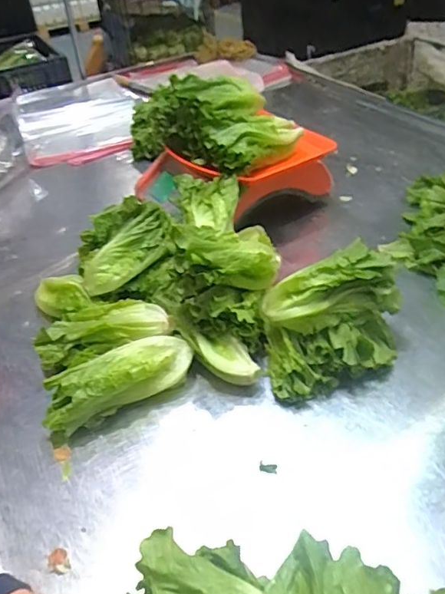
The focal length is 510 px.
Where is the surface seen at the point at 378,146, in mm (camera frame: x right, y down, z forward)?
(362, -350, 1182)

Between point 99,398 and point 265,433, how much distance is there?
0.622 feet

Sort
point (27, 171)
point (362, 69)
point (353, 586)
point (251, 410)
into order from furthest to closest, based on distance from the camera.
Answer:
point (362, 69)
point (27, 171)
point (251, 410)
point (353, 586)

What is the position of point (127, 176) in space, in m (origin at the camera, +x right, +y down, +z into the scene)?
(-0.218, -0.278, 1.180)

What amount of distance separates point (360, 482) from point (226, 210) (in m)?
0.394

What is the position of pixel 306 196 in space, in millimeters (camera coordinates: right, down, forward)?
(152, -181, 925)

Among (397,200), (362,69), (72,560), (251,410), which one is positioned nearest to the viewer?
(72,560)

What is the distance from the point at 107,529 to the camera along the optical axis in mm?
502

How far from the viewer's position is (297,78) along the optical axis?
1.550 metres

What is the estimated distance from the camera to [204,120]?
79.6 cm

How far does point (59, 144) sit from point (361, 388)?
101.3cm

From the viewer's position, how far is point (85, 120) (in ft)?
4.327

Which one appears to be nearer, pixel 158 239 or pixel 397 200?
pixel 158 239

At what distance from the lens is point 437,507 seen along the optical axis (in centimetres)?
49.9

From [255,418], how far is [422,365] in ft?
0.729

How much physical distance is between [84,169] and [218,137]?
47.9 cm

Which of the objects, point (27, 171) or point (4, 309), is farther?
point (27, 171)

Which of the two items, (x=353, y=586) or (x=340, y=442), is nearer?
(x=353, y=586)

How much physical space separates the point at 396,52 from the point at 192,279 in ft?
7.242

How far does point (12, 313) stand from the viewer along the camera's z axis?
2.566 feet

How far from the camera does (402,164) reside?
1.084 m

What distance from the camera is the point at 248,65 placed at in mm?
1789

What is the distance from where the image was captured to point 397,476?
527 mm
